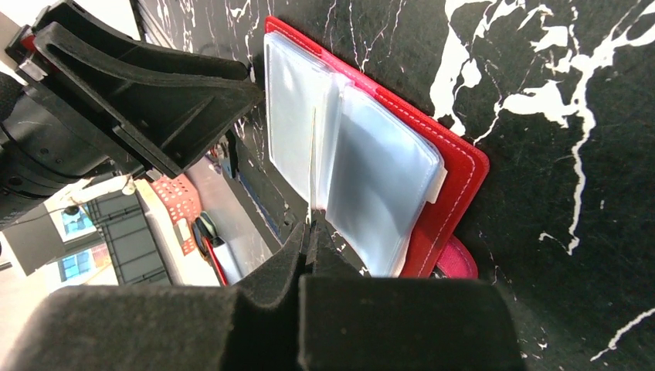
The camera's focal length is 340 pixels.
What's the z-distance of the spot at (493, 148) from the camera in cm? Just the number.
11.2
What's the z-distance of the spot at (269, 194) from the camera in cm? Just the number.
34.1
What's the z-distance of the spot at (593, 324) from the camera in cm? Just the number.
10.4
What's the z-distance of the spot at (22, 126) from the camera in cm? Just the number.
18.9
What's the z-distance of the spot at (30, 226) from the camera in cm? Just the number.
86.5
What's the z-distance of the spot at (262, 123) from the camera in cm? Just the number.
28.0
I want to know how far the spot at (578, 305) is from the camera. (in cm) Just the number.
10.6
